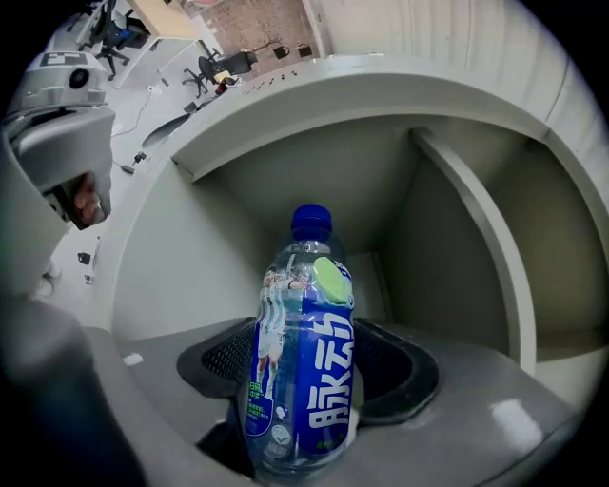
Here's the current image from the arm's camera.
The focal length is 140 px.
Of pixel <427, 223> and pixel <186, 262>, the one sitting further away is pixel <427, 223>.
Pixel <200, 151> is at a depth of 0.079 m.
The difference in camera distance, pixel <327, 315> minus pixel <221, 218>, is -0.044 m.
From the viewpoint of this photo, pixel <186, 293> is 0.073 m away.
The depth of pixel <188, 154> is 0.078 m.
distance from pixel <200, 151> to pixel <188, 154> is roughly 0.010 m
